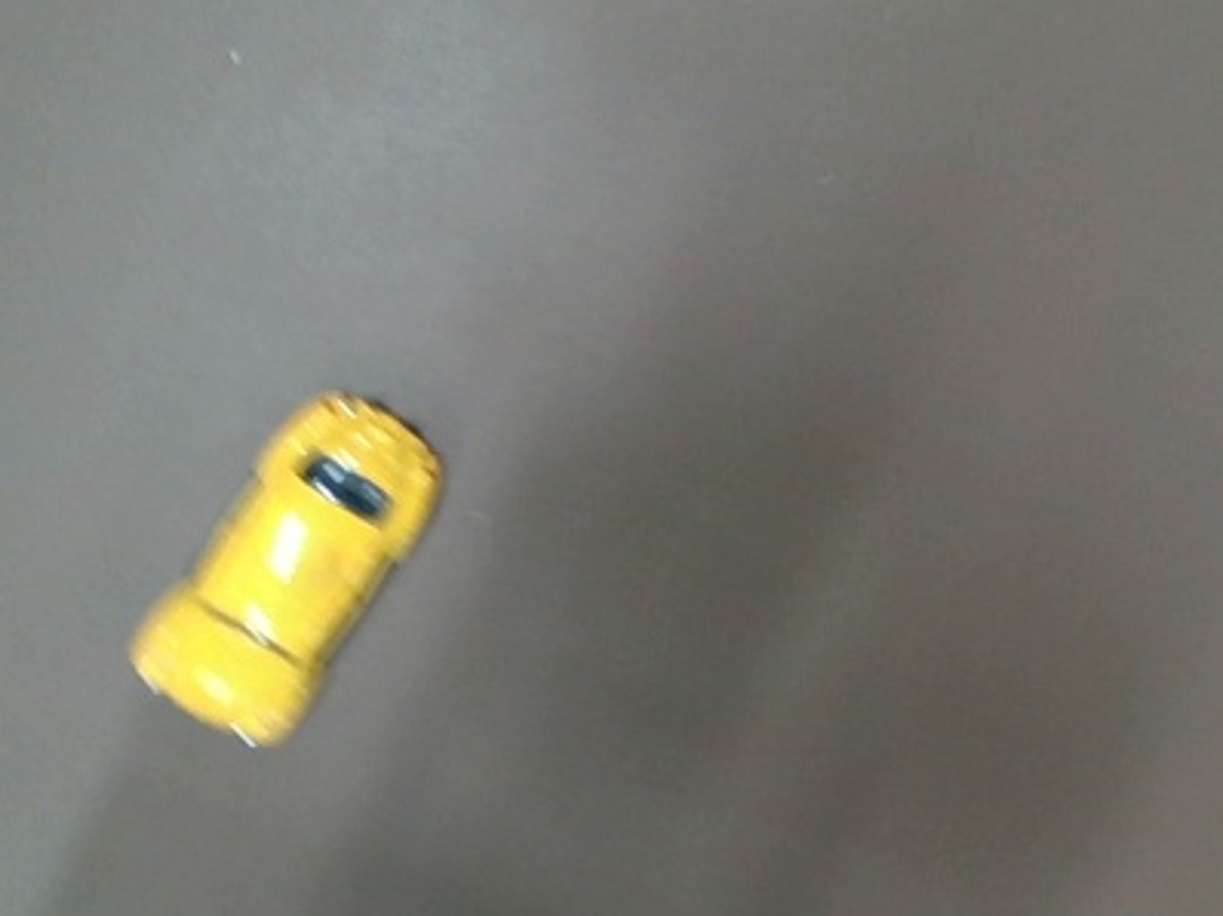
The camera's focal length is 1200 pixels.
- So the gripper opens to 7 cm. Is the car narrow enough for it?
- yes
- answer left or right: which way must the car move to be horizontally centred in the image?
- right
